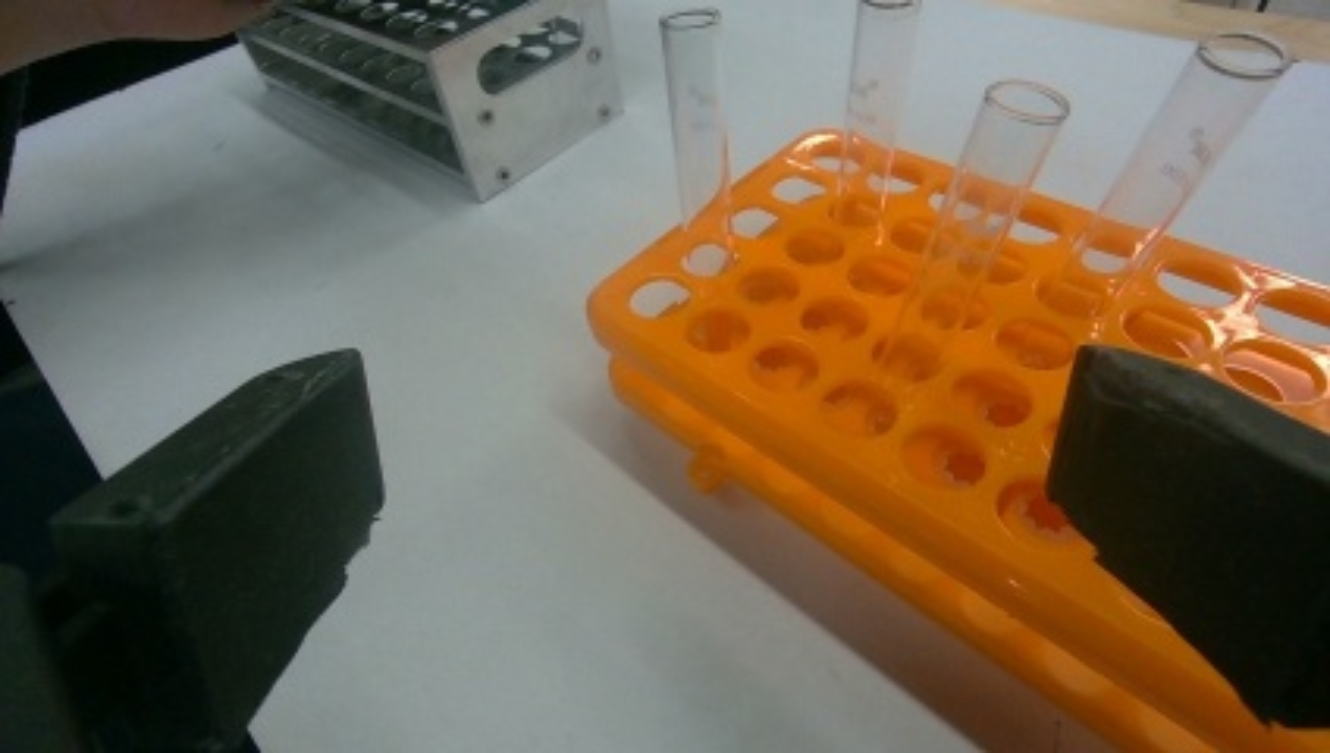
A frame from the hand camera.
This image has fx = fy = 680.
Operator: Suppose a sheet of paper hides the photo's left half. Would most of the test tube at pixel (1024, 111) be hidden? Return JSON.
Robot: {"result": "no"}
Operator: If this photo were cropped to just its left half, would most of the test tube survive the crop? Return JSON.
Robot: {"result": "no"}
